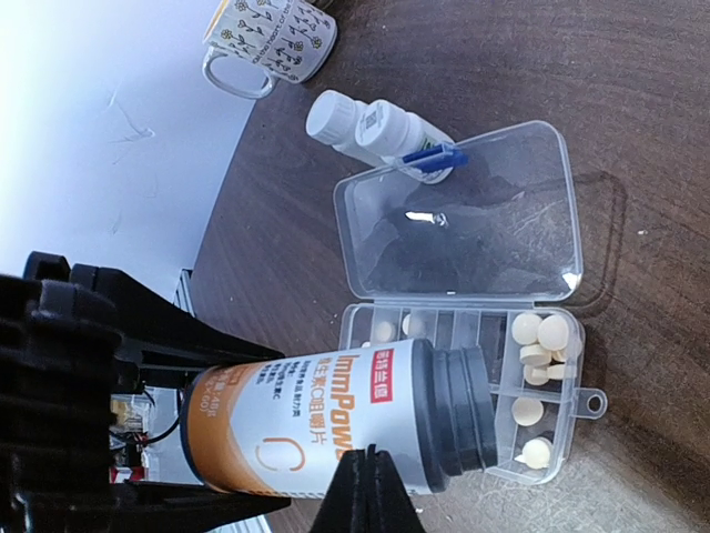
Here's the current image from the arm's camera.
- From the viewpoint of this shot, is the patterned mug at [266, 39] under 200mm away? Write 1 for yes and 0 for no.
- 0
- Is point [515, 118] further back in the scene than point [236, 177]? Write 1 for yes and 0 for no.
- 0
- Which sits closer to the camera, point [61, 372] or point [530, 154], in this frame?
- point [61, 372]
- camera to point [229, 456] distance pls
No need to be exact.
- 105mm
- So how far away from us is point [540, 237] in this picture? No need to be exact.
- 146mm
- 700mm — is point [145, 232] closer than that to the camera? Write 1 for yes and 0 for no.
- 1
